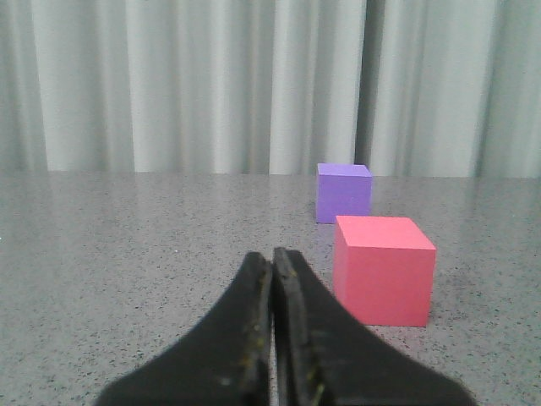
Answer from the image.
[request] If you counted objects on each side of the photo's vertical midline, which side's count, left or right, would leave out the red-pink cube at [384, 255]?
(A) left (B) right
[reply] A
[request] Would the purple cube at [344, 185] need a longer hook than the red-pink cube at [384, 255] to pull it in to the camera?
(A) yes (B) no
[reply] A
[request] Which of the red-pink cube at [384, 255] or the purple cube at [344, 185] survives longer if the picture is cropped upward from its bottom?
(A) the red-pink cube (B) the purple cube
[reply] B
[request] After exchanging the positions of the purple cube at [344, 185] and the red-pink cube at [384, 255], would the camera see the red-pink cube at [384, 255] as the more distant of the two?
(A) yes (B) no
[reply] A
